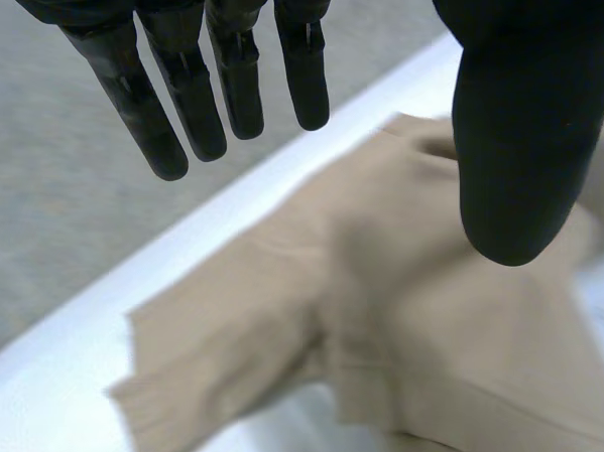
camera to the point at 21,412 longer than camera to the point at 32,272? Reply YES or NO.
NO
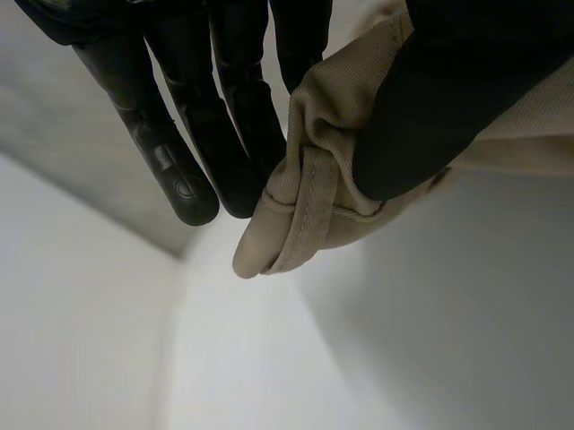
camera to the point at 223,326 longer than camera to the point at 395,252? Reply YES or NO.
YES
